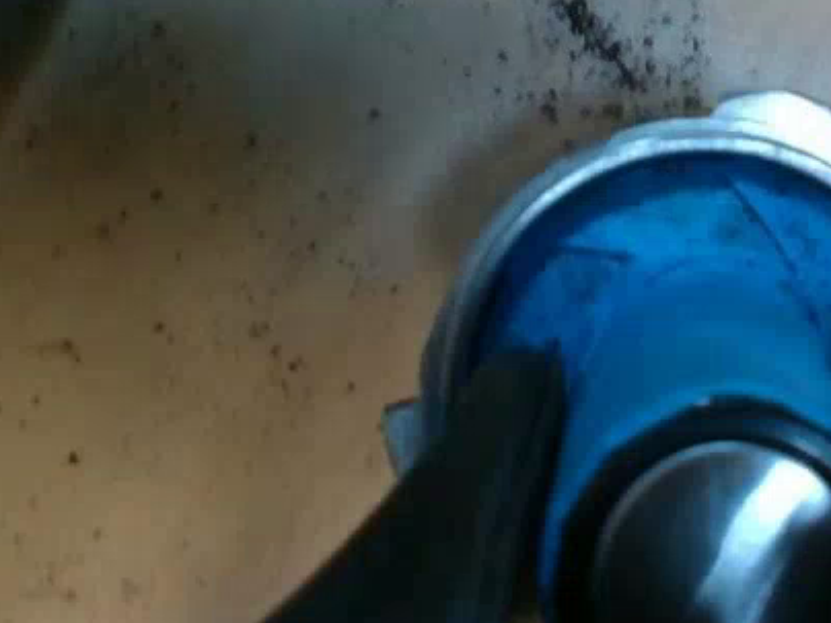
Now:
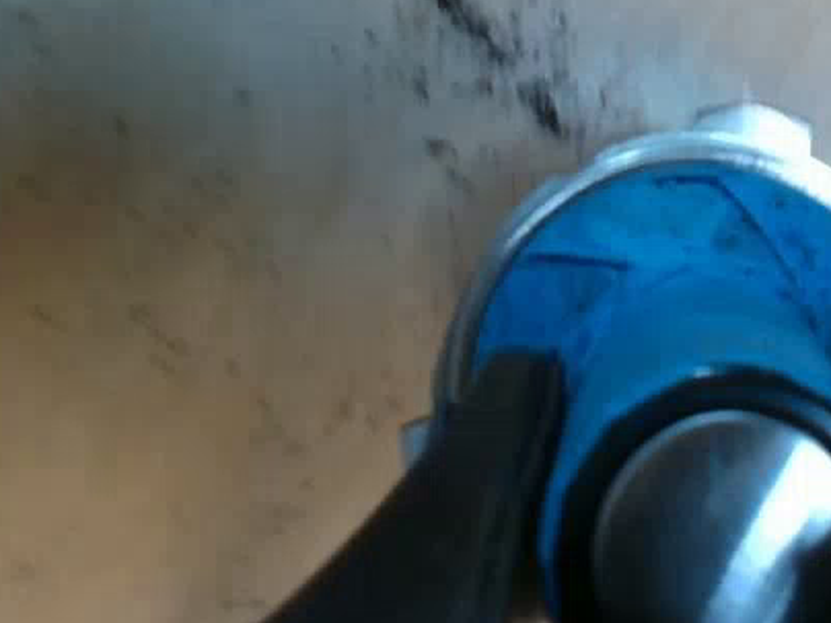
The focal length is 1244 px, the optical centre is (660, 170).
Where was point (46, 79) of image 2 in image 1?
[181, 92]
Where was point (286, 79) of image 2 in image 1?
[418, 98]
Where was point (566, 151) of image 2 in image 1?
hidden
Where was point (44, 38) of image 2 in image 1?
[180, 50]
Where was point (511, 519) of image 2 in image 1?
on the gripper
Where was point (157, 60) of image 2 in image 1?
[291, 76]
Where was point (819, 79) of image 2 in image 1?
out of view
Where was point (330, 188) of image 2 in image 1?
[457, 209]
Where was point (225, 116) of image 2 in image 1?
[356, 134]
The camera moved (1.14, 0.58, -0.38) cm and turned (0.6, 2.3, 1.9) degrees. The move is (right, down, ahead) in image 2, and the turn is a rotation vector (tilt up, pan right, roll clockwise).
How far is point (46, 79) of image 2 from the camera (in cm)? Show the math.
Match in image 1: (181, 92)
Lens distortion: small
With the camera's turn undone = (181, 92) rotated by (-0.6, -2.3, -1.9) degrees = (121, 121)
Parallax in x = 121 - 46 = 75 px
Pixels from centre = 121 - 660 = -539 px
Depth = (focal length × move right - pixels from centre × move ahead) / parallax = (1244 × 1.14 - (-539) × (-0.38)) / 75 = (1418.16 - 204.82) / 75 = 1213.34 / 75 = 16.2 cm
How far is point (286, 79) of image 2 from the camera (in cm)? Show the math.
Match in image 1: (418, 98)
Lens distortion: small
With the camera's turn undone = (418, 98) rotated by (-0.6, -2.3, -1.9) degrees = (364, 119)
Parallax in x = 364 - 286 = 78 px
Pixels from centre = 364 - 660 = -296 px
Depth = (focal length × move right - pixels from centre × move ahead) / parallax = (1244 × 1.14 - (-296) × (-0.38)) / 78 = (1418.16 - 112.48) / 78 = 1305.68 / 78 = 16.7 cm
